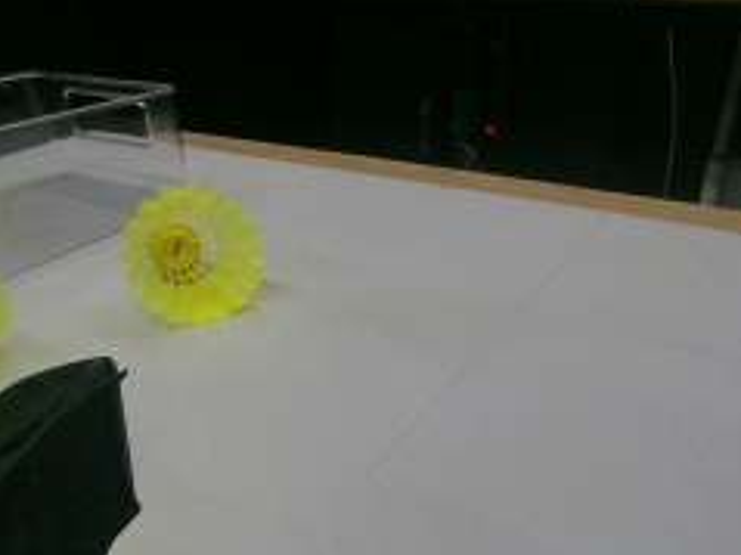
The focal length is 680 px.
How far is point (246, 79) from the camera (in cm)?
129.6
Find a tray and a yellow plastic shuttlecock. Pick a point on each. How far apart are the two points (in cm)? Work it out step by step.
Tray: pixel (7, 165), depth: about 33.9 cm
Yellow plastic shuttlecock: pixel (196, 255), depth: about 32.4 cm
Offset in the image plane: about 11.2 cm
Depth offset = 33.9 - 32.4 = 1.5 cm
Total distance = sqrt(offset in the image plane^2 + depth offset^2) = sqrt(11.2^2 + 1.5^2) = 11.3 cm
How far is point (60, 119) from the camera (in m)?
0.347
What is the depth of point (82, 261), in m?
0.380
